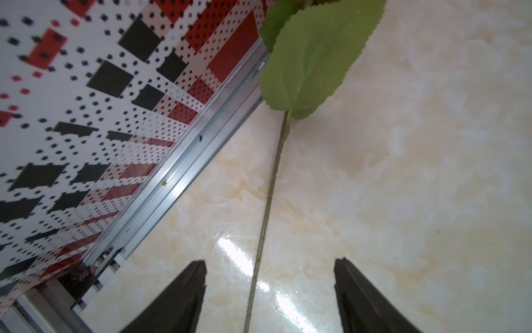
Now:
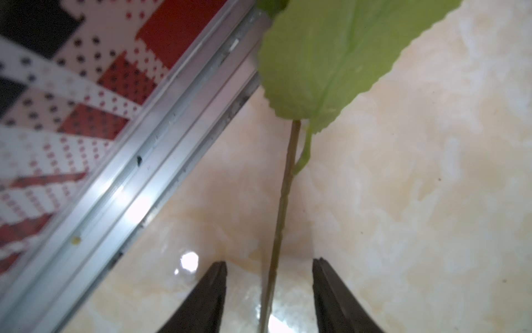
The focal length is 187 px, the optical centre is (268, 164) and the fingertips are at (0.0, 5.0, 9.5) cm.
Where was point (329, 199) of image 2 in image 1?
[308, 161]
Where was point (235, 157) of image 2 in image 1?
[253, 132]
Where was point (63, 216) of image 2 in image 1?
[159, 166]
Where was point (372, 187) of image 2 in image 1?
[337, 156]
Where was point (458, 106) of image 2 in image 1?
[404, 105]
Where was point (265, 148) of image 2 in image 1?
[269, 127]
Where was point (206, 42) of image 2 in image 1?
[243, 65]
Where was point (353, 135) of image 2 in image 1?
[326, 122]
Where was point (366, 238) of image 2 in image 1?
[331, 187]
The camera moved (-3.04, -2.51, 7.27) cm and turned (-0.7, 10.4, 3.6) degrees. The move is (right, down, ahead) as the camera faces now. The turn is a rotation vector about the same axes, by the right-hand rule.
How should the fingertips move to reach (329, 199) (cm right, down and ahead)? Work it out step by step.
In image 1: (308, 161)
Lens distortion: small
With the camera's turn undone = (308, 161) rotated by (0.7, -10.4, -3.6) degrees = (273, 157)
Disparity in x = 273 - 329 = -56 px
Pixels from centre = 273 - 268 = 5 px
Depth = (focal length * move right - pixels from centre * move ahead) / disparity = (187 * (-3.04) - 5 * 7.27) / (-56) = (-568.48 - 36.35) / (-56) = -604.83 / (-56) = 10.8 cm
Right of the camera = (x - centre x) * depth / focal length = (329 - 268) * 10.8 / 187 = 3.5 cm
Down from the camera = (y - centre y) * depth / focal length = (199 - 164) * 10.8 / 187 = 2.0 cm
From the fingertips = (right, down, depth) - fingertips = (3.5, 2.0, 10.8) - (0.0, 5.0, 9.5) = (3.5, -3.0, 1.3) cm
Would closing now pinch that exact spot? no
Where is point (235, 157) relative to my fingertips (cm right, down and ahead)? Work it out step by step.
In image 1: (253, 132)
Lens distortion: small, but non-square pixels can throw off triangulation
Depth by eye: about 10.0 cm
Right of the camera = (x - centre x) * depth / focal length = (235 - 268) * 10.0 / 187 = -1.8 cm
Down from the camera = (y - centre y) * depth / focal length = (157 - 164) * 10.0 / 187 = -0.4 cm
From the fingertips = (right, down, depth) - fingertips = (-1.8, -0.4, 10.0) - (0.0, 5.0, 9.5) = (-1.8, -5.4, 0.5) cm
Would closing now pinch that exact spot? no
